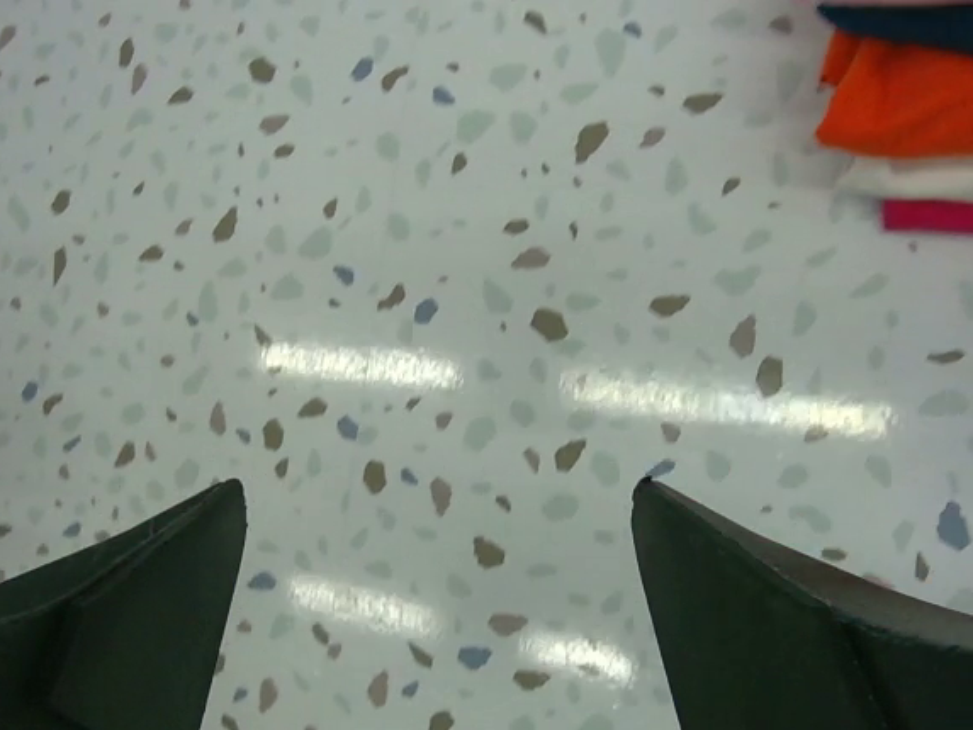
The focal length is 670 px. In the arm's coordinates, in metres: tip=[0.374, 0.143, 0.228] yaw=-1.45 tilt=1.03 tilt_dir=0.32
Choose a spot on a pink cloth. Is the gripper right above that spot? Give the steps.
Pink cloth: at (902, 216)
Spot straight below the gripper: (566, 499)
Gap right in the picture ≈ 0.159 m
Gap up in the picture ≈ 0.130 m
Picture right, in the arm's axes = (cos(yaw), sin(yaw)) = (cos(-1.45), sin(-1.45)) = (0.121, -0.993)
Picture up, in the arm's axes = (-sin(yaw), cos(yaw)) = (0.993, 0.121)
Move = gap right · picture right + gap up · picture up = 0.159 · (0.121, -0.993) + 0.130 · (0.993, 0.121) = (0.148, -0.142) m
Target = tip + move = (0.374, 0.143) + (0.148, -0.142) = (0.522, 0.001) m
Distance to move = √(0.148² + (-0.142)²) = 0.205 m
Lined up (within 0.02 m)? 0.205 ≥ 0.02, so no
